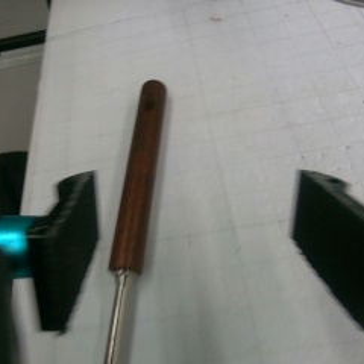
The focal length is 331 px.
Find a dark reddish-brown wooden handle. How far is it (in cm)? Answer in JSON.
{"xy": [140, 178], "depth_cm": 18.2}
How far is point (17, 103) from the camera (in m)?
1.184
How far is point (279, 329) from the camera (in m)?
0.145
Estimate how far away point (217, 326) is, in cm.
15.0
